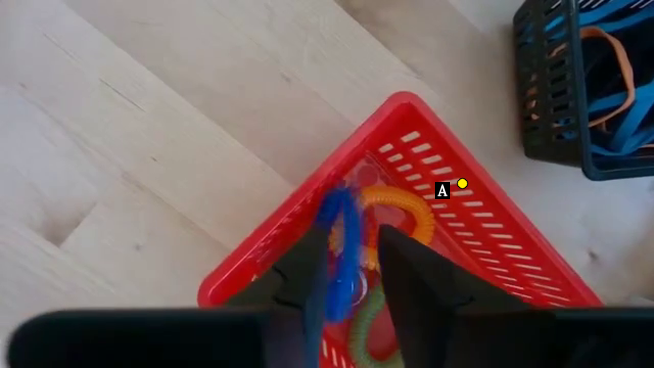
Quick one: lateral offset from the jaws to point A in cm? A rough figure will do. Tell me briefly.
From here, 5 centimeters to the right.
